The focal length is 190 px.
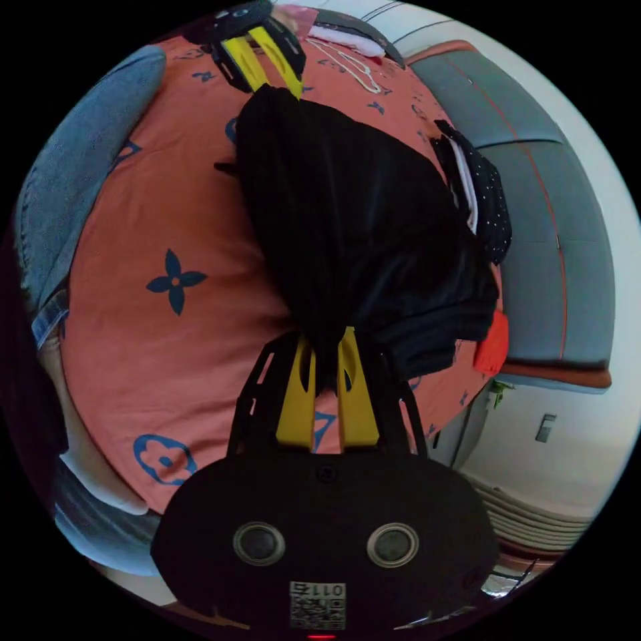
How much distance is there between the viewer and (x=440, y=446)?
66.4cm

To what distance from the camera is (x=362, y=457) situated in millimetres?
48

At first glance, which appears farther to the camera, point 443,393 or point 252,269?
point 443,393

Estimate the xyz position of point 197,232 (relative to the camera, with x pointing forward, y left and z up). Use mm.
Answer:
(128, 106, 79)

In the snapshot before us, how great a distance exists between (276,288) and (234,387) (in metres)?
0.096

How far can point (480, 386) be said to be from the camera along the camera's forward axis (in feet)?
1.530

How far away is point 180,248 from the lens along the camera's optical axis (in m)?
0.122

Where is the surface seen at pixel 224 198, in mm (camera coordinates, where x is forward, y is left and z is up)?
(134, 89, 116)

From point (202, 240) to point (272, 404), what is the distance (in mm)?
145

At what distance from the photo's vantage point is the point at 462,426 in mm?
566

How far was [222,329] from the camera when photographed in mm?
144

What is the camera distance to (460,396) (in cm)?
38.0

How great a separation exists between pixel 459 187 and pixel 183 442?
0.651 metres

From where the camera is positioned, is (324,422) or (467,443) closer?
(324,422)

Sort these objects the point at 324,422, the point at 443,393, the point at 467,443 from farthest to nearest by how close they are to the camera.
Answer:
1. the point at 467,443
2. the point at 443,393
3. the point at 324,422

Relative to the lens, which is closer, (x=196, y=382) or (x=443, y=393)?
(x=196, y=382)

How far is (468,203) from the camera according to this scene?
0.966 feet

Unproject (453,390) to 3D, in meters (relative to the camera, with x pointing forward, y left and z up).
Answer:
(0.349, -0.296, -0.145)

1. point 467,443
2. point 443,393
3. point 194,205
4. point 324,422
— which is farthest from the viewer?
point 467,443

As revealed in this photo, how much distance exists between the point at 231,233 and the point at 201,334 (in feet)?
0.294

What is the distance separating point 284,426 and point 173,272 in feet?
0.483

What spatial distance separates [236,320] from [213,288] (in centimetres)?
3.4

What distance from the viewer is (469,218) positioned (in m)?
0.308
